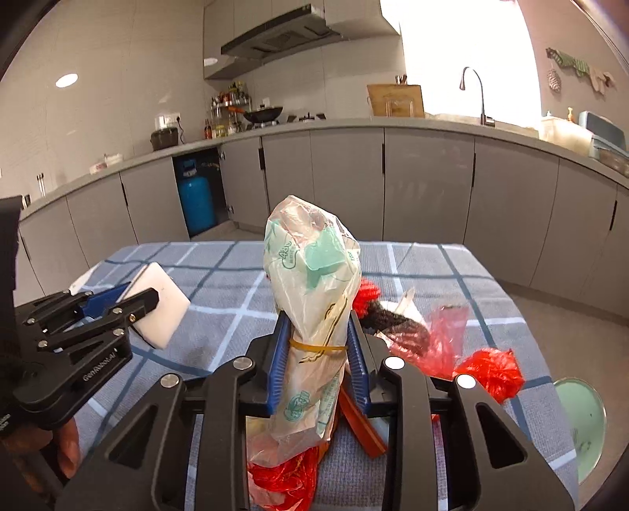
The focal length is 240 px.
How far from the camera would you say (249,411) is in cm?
6.4

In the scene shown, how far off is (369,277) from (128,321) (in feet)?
1.027

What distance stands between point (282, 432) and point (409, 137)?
1140 millimetres

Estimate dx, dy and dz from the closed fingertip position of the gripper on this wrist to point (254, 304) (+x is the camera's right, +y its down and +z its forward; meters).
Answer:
(-0.083, 0.026, 0.190)

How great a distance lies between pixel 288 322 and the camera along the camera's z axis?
11.0 centimetres

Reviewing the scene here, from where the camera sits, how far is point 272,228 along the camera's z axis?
138 mm

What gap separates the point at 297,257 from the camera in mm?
123

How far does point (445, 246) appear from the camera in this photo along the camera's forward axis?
0.429 m

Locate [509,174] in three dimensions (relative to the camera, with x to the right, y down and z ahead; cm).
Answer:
(82.4, -35.5, 73.5)

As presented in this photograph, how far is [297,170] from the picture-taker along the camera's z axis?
1371 millimetres

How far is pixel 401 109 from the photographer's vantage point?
1.222 metres

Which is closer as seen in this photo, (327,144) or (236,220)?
(327,144)

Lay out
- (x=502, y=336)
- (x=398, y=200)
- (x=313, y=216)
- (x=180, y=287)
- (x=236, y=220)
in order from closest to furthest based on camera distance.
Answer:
(x=313, y=216) → (x=502, y=336) → (x=180, y=287) → (x=398, y=200) → (x=236, y=220)

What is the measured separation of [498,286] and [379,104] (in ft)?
4.695

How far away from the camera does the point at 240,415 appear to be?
0.061 meters

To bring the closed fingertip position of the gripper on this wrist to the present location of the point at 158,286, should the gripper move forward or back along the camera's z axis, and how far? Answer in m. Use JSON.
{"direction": "forward", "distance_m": 0.041}

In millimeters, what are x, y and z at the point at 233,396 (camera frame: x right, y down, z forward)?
(-25, 42, 62)

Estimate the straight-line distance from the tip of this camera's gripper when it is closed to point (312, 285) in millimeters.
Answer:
27

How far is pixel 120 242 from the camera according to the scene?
115.3 cm

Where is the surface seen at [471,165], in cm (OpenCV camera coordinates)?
(67.1, -39.9, 82.8)

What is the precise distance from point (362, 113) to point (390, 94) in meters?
0.307

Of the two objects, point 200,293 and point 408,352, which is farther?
point 200,293

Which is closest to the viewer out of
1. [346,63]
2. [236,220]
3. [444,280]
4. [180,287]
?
[444,280]

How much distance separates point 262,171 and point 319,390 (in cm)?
159.5

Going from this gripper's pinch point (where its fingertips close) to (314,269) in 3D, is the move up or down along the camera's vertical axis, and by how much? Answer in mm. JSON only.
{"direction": "up", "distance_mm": 31}

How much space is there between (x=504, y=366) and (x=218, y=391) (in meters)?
0.218

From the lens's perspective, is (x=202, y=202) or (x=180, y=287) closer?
(x=180, y=287)
